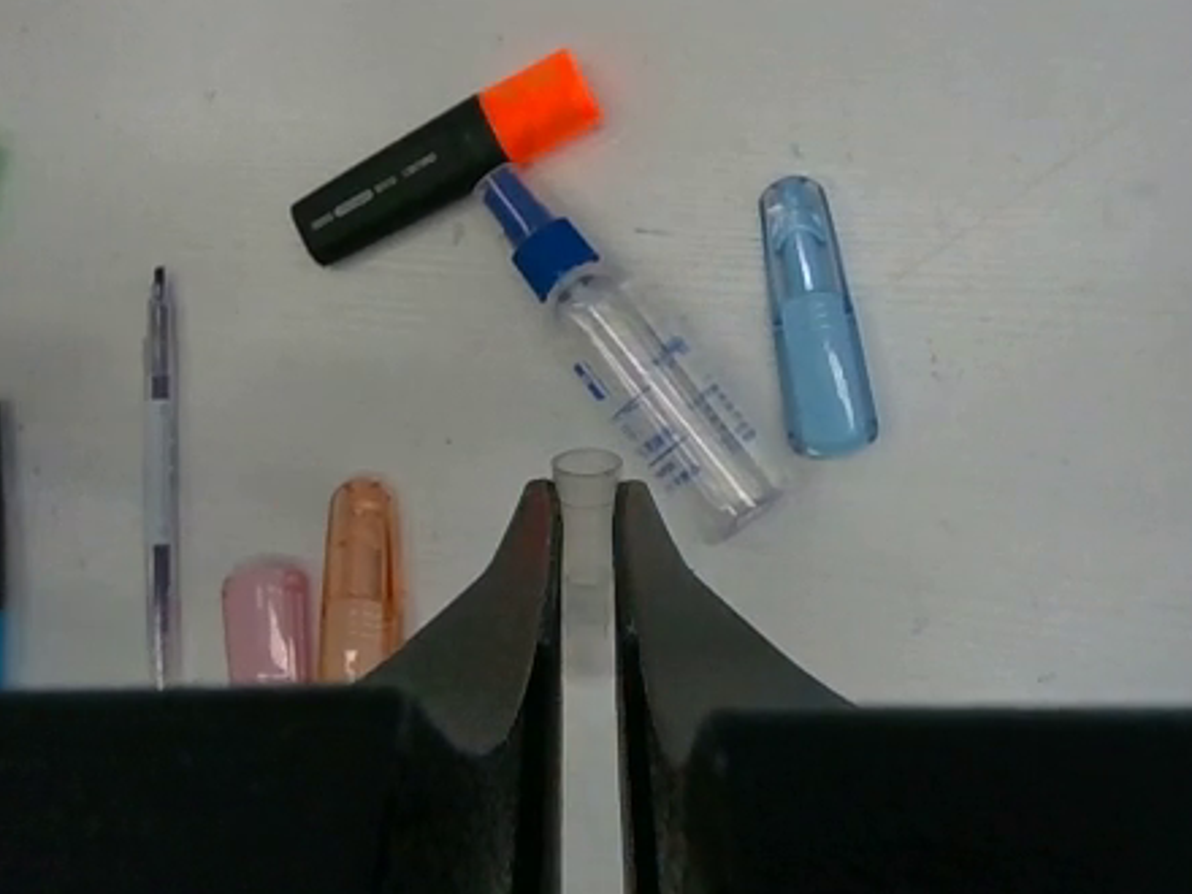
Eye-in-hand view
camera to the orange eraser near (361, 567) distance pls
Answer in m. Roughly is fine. It's about 0.34 m away.
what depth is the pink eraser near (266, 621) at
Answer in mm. I'd estimate 341 mm.
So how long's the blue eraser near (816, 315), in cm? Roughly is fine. close to 9 cm
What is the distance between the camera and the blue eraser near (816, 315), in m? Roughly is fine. Its depth is about 0.32 m.
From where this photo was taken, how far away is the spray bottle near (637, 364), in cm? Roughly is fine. It's 31 cm away.
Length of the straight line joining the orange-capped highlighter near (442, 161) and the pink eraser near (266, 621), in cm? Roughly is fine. Close to 16 cm.
